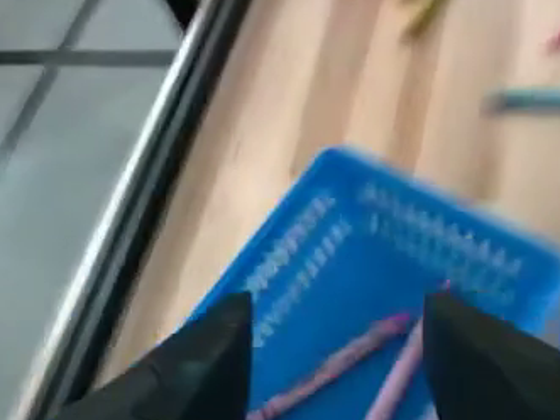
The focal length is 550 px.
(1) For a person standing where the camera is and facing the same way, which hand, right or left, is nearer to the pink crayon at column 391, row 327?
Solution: Right.
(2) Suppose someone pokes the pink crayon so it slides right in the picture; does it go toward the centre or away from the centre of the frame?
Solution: Away from the centre.
